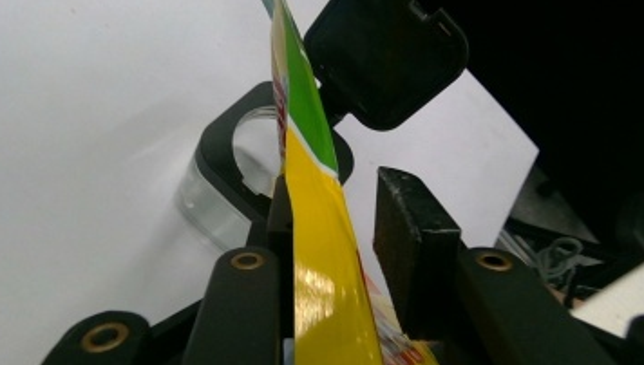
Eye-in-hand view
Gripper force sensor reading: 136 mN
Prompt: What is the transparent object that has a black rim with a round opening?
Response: It is a clear container with a black lid that has been opened.

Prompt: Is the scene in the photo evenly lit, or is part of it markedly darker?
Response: Part of it is markedly darker, as the upper right of the photo is almost entirely black.

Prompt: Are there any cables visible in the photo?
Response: Yes, there are cables visible in the background on the right.

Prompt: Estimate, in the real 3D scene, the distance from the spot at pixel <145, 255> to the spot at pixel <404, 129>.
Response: 10.0 inches.

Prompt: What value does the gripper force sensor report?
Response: The gripper force sensor reports 136 mN.

